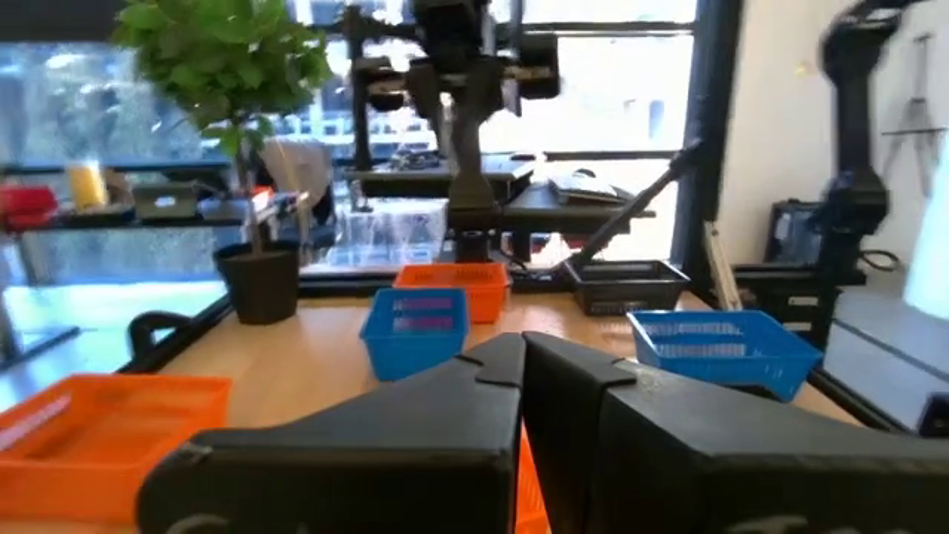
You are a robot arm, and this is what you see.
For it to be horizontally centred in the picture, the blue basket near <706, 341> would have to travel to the left.
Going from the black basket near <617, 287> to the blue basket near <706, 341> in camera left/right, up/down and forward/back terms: 6.7 centimeters right, 6.0 centimeters down and 13.1 centimeters back.
